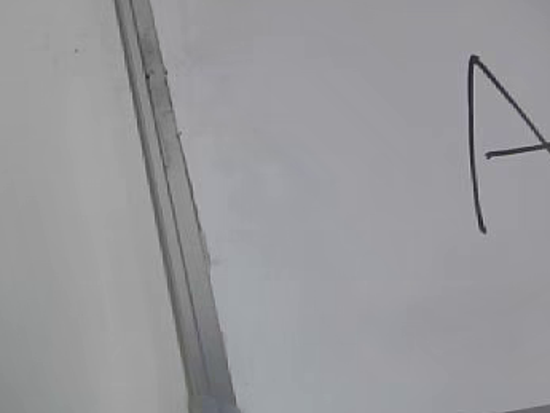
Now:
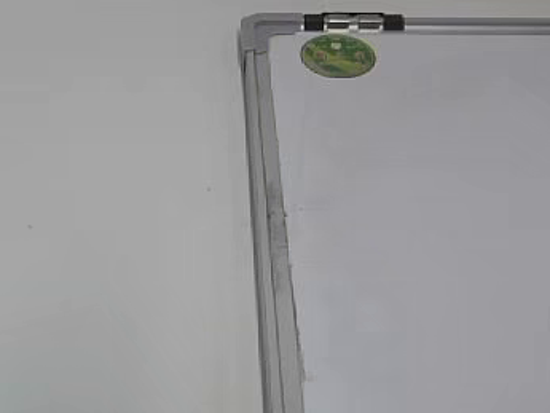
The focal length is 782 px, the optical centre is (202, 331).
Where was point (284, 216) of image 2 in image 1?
[165, 72]
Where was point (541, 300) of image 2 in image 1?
[451, 134]
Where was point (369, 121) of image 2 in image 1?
out of view
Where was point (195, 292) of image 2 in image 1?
[77, 179]
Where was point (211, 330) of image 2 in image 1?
[101, 221]
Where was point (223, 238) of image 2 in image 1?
[100, 109]
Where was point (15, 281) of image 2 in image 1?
out of view
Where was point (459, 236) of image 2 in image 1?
[360, 71]
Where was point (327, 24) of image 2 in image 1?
out of view
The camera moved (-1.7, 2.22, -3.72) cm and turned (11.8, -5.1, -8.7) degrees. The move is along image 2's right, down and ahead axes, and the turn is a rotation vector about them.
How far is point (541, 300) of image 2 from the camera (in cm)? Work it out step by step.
Same point in image 1: (451, 134)
Lens distortion: small
With the camera's turn undone = (451, 134) rotated by (-11.8, 5.1, 8.7) degrees = (538, 340)
Parallax in y = 340 − 300 = 40 px
Pixels from centre = 340 − 331 = 9 px
Depth = (focal length × move down − pixels from centre × move ahead) ÷ parallax = (782 × 2.22 − 9 × (-3.72)) ÷ 40 = (1736.04 − (-33.48)) ÷ 40 = 1769.52 ÷ 40 = 44.2 cm
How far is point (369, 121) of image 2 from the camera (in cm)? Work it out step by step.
Same point in image 1: out of view, so can't triangulate
Estimated depth ≈ 53.1 cm
